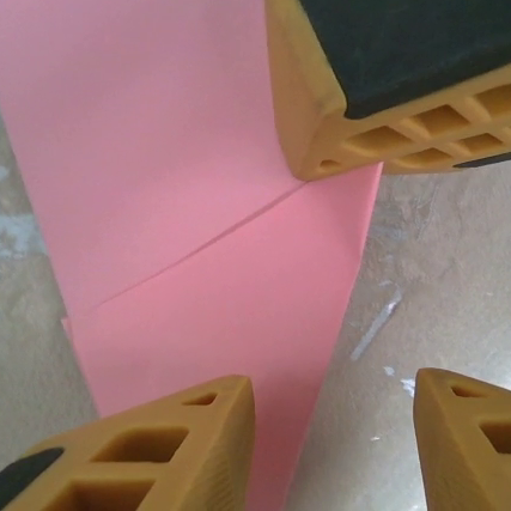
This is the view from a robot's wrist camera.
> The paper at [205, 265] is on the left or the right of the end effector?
left
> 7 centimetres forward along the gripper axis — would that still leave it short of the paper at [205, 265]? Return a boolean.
false
